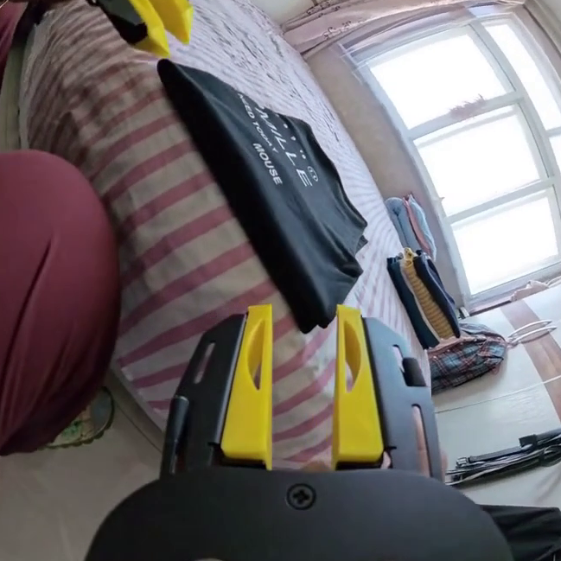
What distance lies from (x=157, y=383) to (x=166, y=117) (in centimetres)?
31.8

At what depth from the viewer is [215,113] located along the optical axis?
0.214 meters

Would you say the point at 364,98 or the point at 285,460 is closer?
the point at 285,460

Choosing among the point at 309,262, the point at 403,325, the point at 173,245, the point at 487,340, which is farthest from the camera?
the point at 487,340

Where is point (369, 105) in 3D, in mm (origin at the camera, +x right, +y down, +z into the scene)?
(803, -1714, 1914)

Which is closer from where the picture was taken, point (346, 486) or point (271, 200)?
point (346, 486)

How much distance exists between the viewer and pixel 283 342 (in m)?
0.237

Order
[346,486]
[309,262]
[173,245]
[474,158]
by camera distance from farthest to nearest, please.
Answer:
[474,158], [309,262], [173,245], [346,486]

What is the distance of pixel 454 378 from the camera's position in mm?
1383

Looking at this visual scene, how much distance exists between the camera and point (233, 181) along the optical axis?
0.728 feet

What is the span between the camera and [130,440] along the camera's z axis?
1.722 ft

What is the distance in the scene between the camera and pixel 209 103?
0.212 m

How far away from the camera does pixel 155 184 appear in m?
0.213

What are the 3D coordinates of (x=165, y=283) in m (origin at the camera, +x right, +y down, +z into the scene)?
(-0.114, 0.000, 0.226)

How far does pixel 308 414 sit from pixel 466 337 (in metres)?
1.831

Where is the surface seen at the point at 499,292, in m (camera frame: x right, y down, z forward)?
(2.437, 0.059, 2.019)

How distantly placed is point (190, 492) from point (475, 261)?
119.10 inches

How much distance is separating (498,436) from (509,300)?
1.688 m

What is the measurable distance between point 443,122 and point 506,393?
8.276 feet

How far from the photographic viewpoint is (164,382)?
0.278m

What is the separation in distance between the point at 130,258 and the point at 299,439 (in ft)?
0.919

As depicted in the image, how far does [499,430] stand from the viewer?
879 millimetres

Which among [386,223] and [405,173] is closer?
[386,223]
